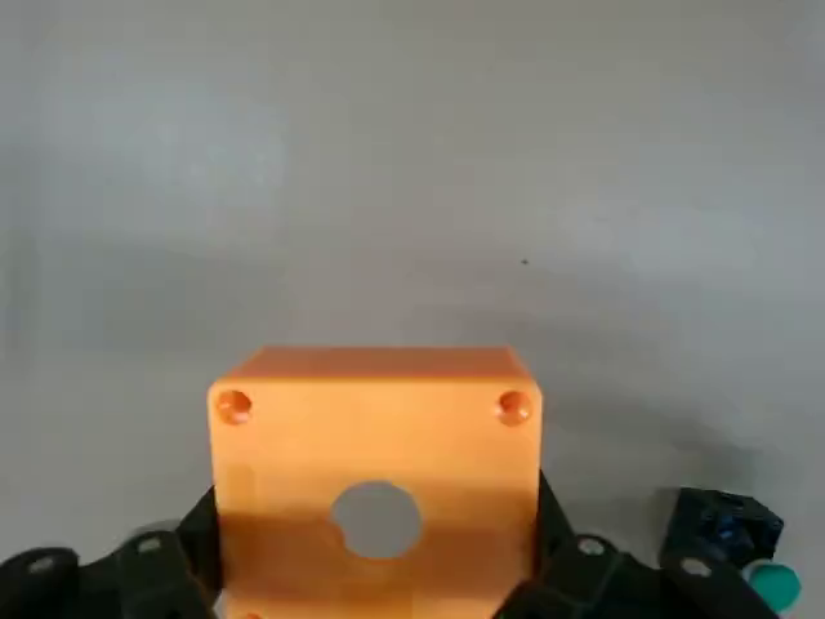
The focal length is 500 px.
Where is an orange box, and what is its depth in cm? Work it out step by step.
Location: (307, 422)
Opposite edges: (215, 482), (536, 482)
Apparent span = 536 - 215 = 321 px
Physical span ≈ 7.5 cm
Depth = focal length · physical span / apparent span = 500 · 7.5 / 321 = 11.7 cm
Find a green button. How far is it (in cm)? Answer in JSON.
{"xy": [775, 580], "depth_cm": 35.5}
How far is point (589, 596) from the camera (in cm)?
8.2
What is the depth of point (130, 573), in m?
0.090
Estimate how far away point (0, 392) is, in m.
0.375
